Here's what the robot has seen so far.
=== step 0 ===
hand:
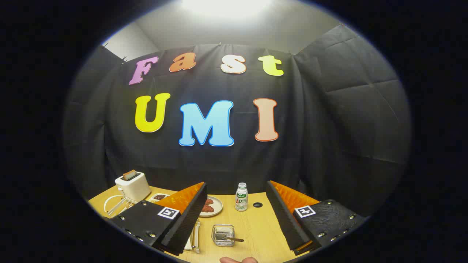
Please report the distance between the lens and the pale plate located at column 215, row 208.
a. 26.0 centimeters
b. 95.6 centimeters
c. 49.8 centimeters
c
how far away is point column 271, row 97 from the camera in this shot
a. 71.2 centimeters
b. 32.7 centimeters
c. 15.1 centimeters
a
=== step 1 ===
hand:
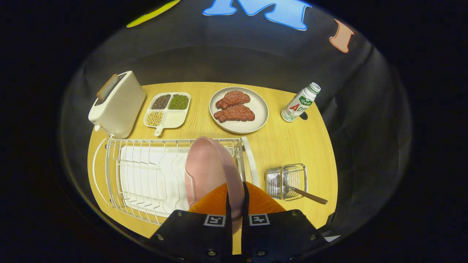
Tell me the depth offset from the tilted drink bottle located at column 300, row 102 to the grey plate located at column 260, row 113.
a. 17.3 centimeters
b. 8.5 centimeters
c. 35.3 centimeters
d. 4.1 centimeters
b
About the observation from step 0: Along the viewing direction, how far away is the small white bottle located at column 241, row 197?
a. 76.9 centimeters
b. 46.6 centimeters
b
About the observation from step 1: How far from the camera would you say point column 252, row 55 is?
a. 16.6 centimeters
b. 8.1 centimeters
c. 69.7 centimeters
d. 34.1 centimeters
d
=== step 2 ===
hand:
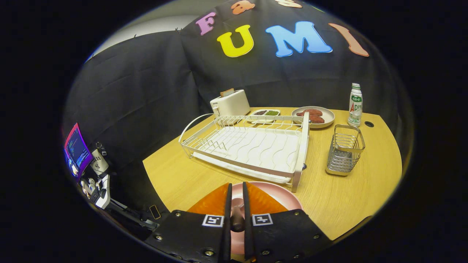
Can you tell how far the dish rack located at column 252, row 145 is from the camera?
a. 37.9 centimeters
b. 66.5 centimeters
a
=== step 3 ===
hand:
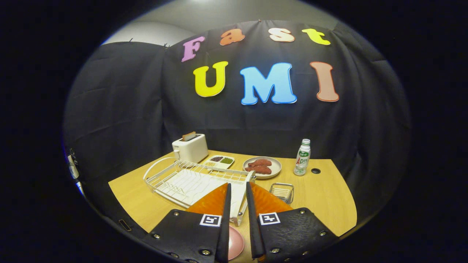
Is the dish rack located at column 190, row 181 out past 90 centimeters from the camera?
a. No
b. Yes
a
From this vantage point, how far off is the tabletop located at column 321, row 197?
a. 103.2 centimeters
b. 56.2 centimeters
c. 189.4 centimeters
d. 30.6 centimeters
d
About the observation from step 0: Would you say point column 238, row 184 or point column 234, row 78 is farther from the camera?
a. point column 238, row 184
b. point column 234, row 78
b
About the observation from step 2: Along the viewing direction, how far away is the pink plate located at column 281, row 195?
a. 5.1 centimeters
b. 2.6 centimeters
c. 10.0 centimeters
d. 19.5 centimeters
d
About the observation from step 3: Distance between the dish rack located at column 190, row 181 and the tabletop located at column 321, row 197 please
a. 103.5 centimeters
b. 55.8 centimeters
b
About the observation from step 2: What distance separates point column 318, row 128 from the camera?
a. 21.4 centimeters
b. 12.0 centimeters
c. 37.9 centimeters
c
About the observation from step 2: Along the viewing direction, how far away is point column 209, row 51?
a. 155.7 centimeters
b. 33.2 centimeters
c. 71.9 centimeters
c
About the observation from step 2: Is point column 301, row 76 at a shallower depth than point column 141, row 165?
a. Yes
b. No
a
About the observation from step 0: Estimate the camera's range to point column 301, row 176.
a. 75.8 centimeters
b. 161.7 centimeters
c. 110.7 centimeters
a
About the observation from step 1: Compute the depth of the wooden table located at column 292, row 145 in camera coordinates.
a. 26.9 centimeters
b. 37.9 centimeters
b
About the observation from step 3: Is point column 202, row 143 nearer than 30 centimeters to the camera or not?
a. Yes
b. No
b
